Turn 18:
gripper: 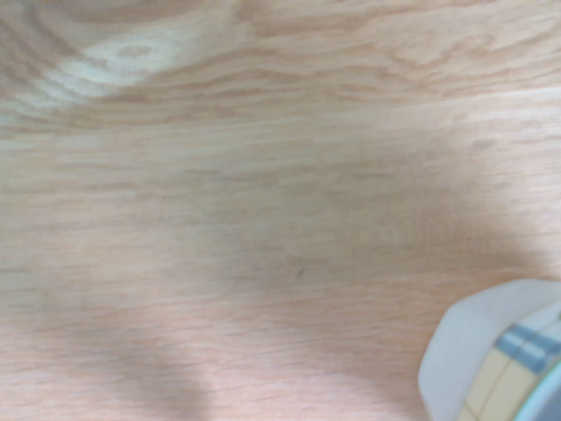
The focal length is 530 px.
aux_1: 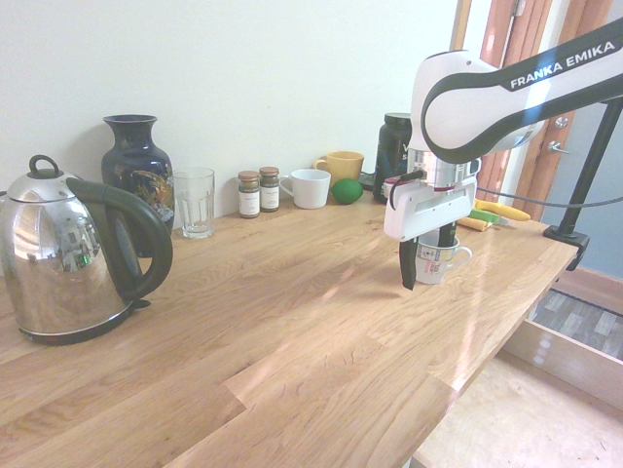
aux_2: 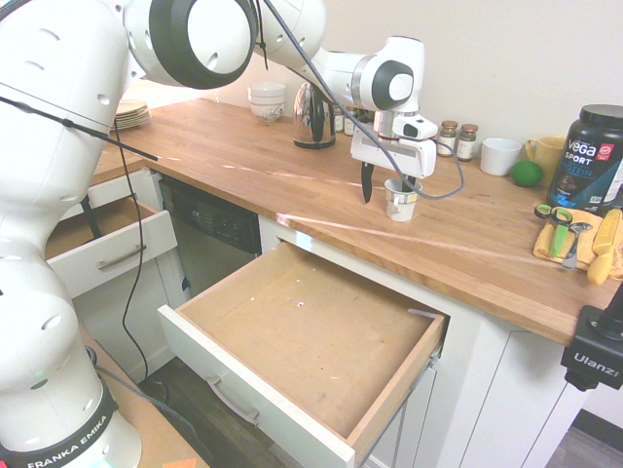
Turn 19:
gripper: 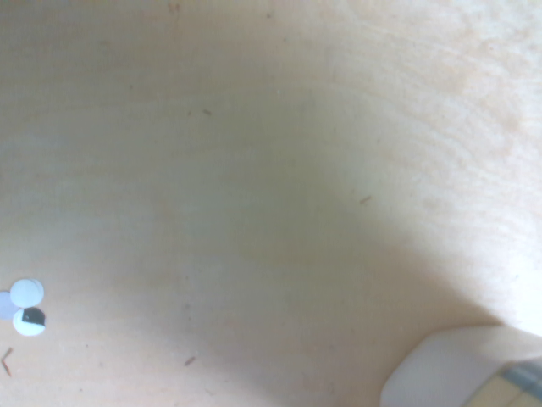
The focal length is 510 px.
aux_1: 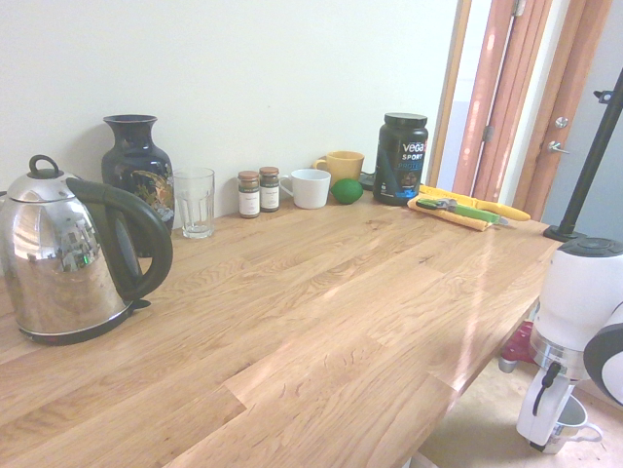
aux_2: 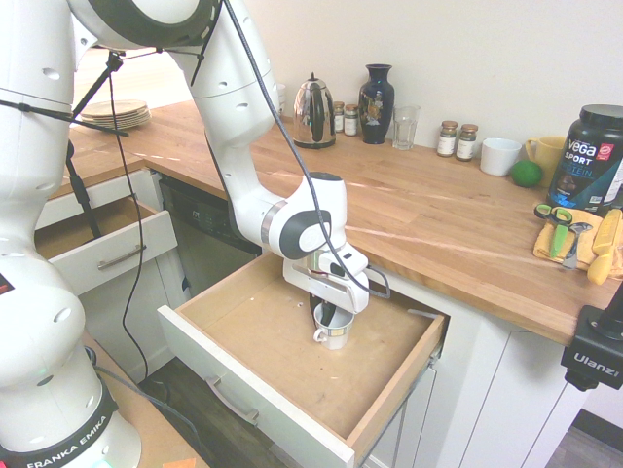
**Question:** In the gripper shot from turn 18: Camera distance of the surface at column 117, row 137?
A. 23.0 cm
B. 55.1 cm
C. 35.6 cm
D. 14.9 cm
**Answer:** D.

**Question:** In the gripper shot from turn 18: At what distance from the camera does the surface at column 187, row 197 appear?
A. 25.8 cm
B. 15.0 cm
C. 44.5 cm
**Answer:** B.

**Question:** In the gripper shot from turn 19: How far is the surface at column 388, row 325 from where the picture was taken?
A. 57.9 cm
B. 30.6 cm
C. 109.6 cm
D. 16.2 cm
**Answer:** D.

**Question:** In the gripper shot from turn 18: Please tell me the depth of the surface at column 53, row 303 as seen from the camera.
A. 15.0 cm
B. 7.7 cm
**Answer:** A.

